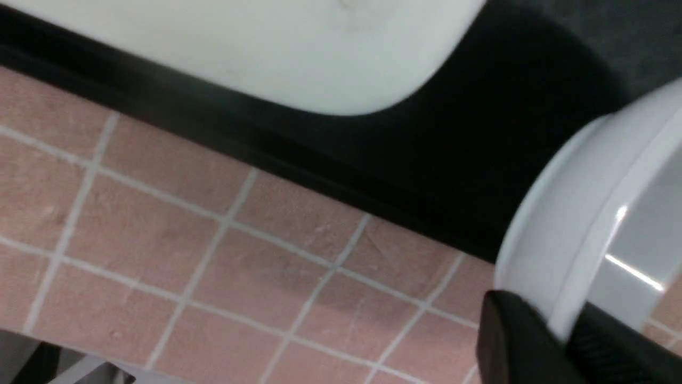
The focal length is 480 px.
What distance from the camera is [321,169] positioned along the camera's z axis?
0.190m

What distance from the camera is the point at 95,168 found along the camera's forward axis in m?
0.173

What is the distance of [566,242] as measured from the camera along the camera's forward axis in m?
0.093

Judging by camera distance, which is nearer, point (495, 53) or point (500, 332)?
point (500, 332)

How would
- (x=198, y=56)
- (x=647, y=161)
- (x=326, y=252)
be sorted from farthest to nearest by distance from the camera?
(x=326, y=252)
(x=198, y=56)
(x=647, y=161)

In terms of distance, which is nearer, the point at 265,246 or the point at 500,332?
the point at 500,332

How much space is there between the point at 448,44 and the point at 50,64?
134 mm

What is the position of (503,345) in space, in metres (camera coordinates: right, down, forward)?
(0.027, 0.026, 0.087)

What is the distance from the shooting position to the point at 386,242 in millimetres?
214

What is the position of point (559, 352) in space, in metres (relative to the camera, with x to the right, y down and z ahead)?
(0.036, 0.026, 0.083)

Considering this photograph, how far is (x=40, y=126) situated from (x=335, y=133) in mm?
100

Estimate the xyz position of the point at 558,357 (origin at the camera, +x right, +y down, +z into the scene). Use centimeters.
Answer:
(3.5, 2.6, 8.2)

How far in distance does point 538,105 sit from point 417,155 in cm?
5.3

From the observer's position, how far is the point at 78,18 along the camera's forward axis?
149 mm

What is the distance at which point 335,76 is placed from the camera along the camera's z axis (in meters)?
0.173

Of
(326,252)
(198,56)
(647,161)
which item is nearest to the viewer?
(647,161)

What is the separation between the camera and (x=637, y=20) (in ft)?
0.619

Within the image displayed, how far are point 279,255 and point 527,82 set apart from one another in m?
0.123

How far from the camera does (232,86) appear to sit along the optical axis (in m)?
0.168

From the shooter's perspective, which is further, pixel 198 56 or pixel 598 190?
pixel 198 56

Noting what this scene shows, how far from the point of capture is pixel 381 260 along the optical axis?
0.717 ft

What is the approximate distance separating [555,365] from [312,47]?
128mm

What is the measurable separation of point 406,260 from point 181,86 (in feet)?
0.394
